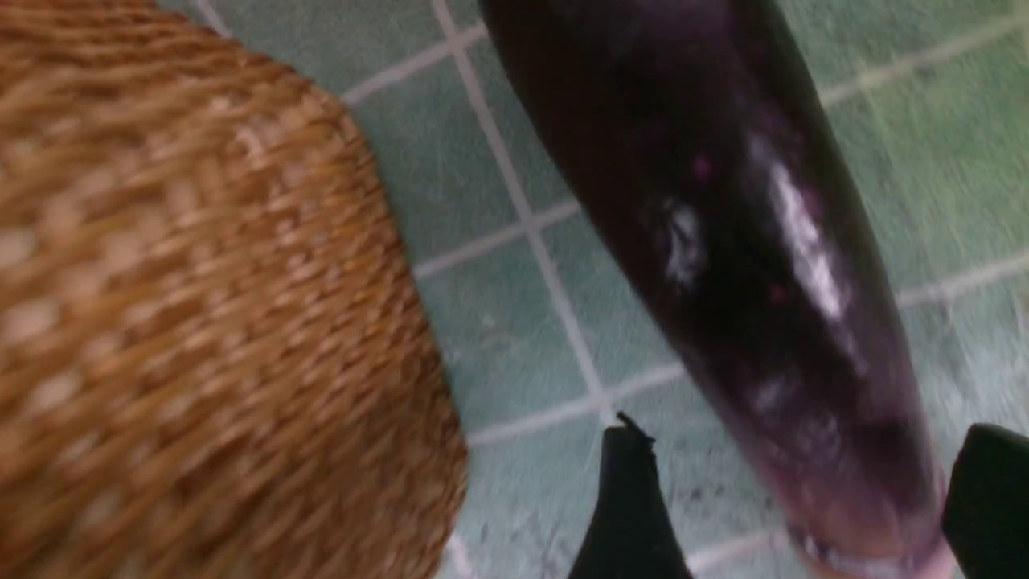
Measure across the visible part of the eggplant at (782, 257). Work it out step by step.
True span ≈ 3.6 cm
Opposite edges: (653, 318), (866, 219)
Span in pixels = √((866 − 653)² + (318 − 219)²) = 235 px
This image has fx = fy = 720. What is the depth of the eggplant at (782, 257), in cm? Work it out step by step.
Depth = focal length × true span / span in pixels = 720 × 3.6 / 235 = 11.0 cm
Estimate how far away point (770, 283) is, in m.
0.109
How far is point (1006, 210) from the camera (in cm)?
13.1
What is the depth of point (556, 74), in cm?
10.8
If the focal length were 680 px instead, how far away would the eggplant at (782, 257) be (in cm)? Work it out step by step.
Depth = focal length × true span / span in pixels = 680 × 3.6 / 235 = 10.4 cm
